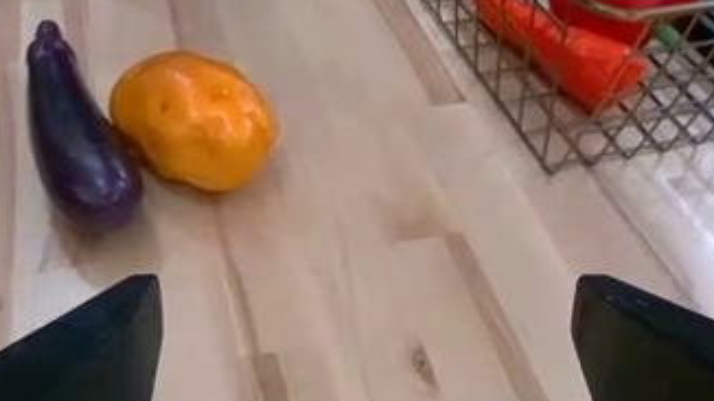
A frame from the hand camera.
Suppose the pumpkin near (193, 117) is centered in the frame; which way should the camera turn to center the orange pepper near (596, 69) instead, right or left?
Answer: Right
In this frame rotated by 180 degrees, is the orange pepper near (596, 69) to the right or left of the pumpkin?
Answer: Left
